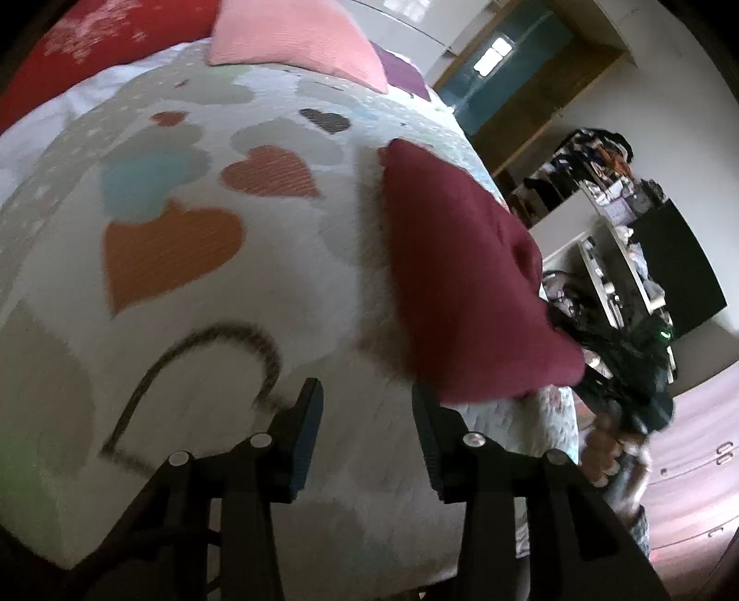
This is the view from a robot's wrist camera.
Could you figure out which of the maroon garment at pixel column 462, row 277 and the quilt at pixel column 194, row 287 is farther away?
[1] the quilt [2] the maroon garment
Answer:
2
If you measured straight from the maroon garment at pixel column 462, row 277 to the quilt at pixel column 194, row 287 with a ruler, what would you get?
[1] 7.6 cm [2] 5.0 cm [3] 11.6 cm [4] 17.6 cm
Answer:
4
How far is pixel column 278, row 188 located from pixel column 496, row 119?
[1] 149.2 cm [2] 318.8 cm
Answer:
2
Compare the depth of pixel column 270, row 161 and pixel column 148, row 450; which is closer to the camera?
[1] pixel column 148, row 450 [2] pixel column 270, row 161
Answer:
1
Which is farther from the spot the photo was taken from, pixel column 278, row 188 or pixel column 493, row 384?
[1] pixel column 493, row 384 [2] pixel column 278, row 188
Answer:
2
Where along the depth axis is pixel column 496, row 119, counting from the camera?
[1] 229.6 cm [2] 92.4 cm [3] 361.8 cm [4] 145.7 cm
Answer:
1
